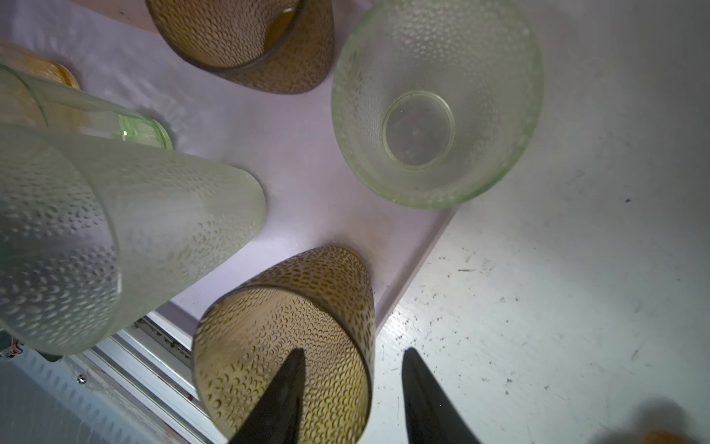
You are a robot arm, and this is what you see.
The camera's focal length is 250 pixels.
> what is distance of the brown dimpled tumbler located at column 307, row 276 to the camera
It's 0.107 m away.
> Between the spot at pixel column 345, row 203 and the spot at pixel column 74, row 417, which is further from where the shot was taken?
I think the spot at pixel column 74, row 417.
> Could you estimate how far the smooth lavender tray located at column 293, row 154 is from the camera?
Somewhere near 0.182 m.
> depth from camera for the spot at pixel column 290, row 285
It's 0.096 m away.
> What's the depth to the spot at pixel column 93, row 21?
Close to 0.194 m.
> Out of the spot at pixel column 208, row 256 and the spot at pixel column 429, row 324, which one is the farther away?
My answer is the spot at pixel column 429, row 324.
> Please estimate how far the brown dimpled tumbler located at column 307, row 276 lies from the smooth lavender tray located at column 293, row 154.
Around 0.103 m.
